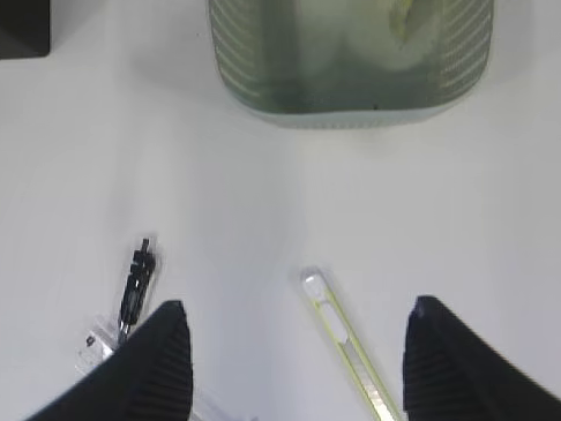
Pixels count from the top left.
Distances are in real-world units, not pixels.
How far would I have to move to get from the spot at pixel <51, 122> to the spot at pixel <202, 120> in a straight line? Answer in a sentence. The distance of the spot at pixel <51, 122> from the spot at pixel <202, 120> is about 10.9 cm.
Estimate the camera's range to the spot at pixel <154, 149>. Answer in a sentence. Measured from the camera, the spot at pixel <154, 149> is 40.1 cm away.
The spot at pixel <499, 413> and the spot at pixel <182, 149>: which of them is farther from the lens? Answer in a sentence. Between the spot at pixel <499, 413> and the spot at pixel <182, 149>, the object deeper in the scene is the spot at pixel <182, 149>.
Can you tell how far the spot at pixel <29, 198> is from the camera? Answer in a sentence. The camera sees the spot at pixel <29, 198> at a depth of 40.8 cm.
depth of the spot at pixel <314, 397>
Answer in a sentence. The photo places the spot at pixel <314, 397> at a depth of 37.8 cm.
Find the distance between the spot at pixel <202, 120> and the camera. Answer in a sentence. Relative to the camera, the spot at pixel <202, 120> sits at a depth of 39.9 cm.
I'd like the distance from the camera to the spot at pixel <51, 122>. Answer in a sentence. In this image, the depth of the spot at pixel <51, 122> is roughly 41.0 cm.
